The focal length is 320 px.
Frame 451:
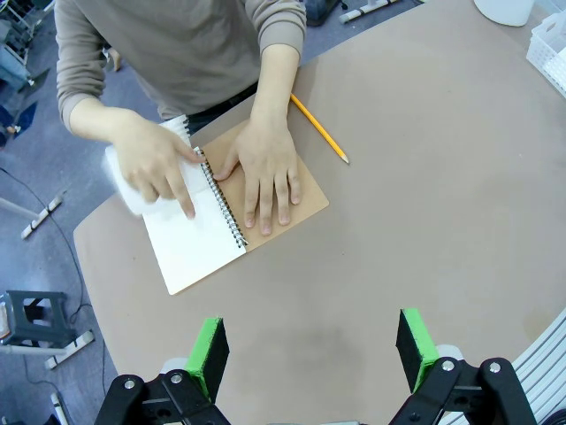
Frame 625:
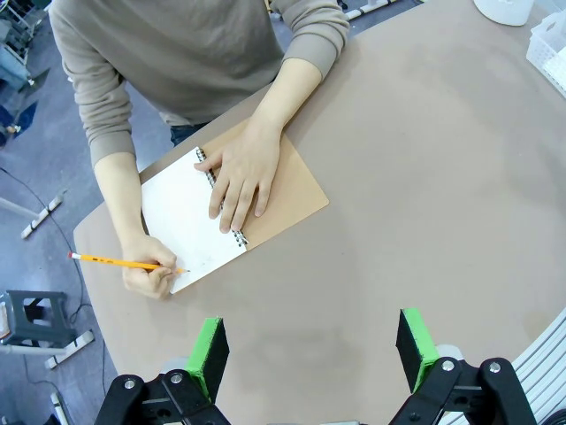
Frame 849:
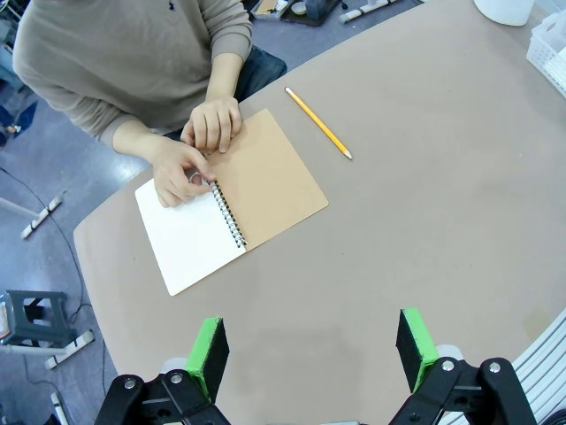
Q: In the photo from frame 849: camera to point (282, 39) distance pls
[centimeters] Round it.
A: 175
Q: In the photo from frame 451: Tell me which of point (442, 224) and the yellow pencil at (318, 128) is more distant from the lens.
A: yellow pencil at (318, 128)
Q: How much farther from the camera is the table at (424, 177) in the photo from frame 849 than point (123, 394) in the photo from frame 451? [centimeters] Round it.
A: 35
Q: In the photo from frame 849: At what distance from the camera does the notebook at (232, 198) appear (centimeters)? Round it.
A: 49
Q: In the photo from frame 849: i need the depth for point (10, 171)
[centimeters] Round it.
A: 214
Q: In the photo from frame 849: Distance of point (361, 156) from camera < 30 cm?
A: no
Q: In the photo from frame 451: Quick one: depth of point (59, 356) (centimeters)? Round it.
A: 146
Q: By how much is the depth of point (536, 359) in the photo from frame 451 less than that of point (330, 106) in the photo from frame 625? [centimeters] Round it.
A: 19
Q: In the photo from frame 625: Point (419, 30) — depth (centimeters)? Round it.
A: 51
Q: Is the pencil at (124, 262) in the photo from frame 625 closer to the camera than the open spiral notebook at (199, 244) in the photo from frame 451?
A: yes
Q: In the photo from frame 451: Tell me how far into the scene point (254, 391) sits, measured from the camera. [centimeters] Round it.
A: 40
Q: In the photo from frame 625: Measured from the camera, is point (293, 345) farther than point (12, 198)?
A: no
